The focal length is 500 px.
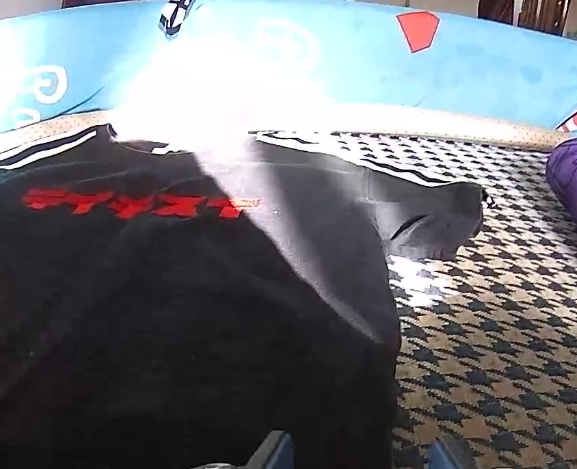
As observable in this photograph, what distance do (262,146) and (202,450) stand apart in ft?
1.19

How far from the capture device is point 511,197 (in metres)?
0.46

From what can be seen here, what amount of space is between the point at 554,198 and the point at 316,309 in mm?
326

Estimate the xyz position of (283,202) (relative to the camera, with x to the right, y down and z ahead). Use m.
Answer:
(-0.004, -0.026, 0.412)

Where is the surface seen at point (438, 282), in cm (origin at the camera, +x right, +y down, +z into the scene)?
(10.1, 3.1, 33.3)

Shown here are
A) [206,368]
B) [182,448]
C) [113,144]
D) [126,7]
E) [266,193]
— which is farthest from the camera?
[126,7]

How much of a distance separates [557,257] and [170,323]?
29.6 cm

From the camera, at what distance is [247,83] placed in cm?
60.5

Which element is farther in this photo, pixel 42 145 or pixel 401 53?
pixel 401 53

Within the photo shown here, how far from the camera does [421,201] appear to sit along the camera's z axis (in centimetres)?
42.6

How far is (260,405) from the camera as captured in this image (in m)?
0.22

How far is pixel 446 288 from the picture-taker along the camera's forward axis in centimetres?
32.5

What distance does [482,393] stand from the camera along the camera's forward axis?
9.23 inches

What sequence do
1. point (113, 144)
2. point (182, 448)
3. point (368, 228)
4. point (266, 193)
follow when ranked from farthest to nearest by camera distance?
point (113, 144), point (266, 193), point (368, 228), point (182, 448)

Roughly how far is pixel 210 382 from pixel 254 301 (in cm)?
6.7

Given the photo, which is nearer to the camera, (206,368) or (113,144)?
(206,368)

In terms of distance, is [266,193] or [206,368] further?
[266,193]

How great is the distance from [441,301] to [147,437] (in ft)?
0.65

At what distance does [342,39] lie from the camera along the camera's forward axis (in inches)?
23.92

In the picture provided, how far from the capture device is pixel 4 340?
0.870ft

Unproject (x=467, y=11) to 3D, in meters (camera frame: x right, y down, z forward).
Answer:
(1.369, -1.885, 3.720)

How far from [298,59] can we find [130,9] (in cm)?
22.6

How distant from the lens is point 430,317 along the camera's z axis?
11.64 inches
